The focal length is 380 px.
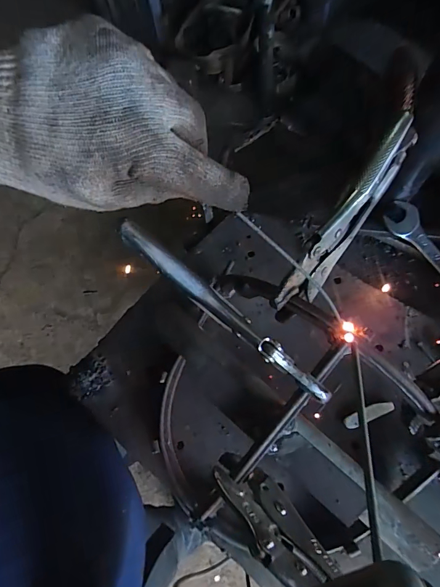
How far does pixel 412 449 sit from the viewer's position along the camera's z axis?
0.345 metres

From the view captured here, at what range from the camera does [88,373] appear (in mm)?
381

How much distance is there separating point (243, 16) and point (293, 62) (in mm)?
241

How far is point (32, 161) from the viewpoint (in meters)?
0.184

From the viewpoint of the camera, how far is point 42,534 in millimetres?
231

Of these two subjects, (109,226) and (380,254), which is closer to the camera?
(380,254)

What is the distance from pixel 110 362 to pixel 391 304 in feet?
0.966

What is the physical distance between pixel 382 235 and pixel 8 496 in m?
0.400

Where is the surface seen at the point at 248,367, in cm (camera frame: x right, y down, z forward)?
(2.9, 7.4, 38.0)

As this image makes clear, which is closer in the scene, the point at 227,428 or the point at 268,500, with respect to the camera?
the point at 268,500

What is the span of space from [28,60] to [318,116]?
0.439m

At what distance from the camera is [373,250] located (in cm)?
43.4

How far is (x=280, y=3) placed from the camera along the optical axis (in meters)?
1.463

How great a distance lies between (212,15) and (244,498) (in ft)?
5.321

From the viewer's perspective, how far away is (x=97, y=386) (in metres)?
0.379

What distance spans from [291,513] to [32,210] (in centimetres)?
139.1

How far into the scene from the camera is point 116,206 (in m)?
0.218

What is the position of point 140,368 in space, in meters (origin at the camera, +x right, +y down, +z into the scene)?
(-0.080, 0.076, 0.385)

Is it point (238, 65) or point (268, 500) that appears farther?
point (238, 65)

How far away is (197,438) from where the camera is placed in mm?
361

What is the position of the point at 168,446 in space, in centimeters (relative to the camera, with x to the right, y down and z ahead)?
(-4.7, 13.9, 34.7)

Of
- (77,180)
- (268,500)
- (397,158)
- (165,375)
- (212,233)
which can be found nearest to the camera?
(77,180)

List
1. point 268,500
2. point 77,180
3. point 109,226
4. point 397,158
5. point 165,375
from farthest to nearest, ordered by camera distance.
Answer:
point 109,226 → point 165,375 → point 397,158 → point 268,500 → point 77,180
